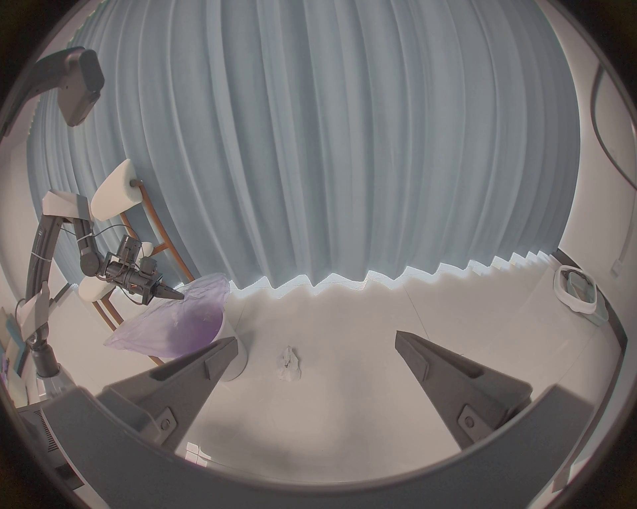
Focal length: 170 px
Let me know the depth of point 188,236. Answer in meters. 0.709
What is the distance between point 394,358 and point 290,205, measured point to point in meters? 0.712
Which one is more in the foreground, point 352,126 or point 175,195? point 352,126
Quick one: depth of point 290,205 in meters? 0.694
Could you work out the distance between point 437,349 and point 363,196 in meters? 0.585
